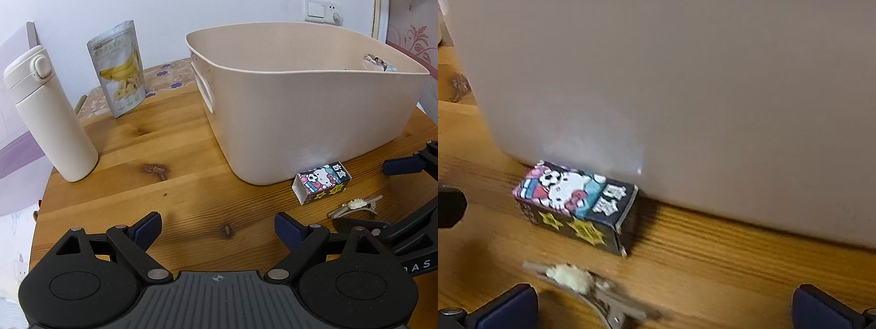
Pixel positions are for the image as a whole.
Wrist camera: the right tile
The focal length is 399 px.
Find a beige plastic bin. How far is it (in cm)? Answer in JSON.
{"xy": [755, 98], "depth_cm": 11.7}
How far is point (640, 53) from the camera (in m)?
0.115
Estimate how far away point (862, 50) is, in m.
0.092
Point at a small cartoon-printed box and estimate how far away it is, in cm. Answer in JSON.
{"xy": [581, 205], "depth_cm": 15.9}
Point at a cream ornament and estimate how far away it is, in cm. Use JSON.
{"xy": [584, 286], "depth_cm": 13.8}
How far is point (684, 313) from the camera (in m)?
0.153
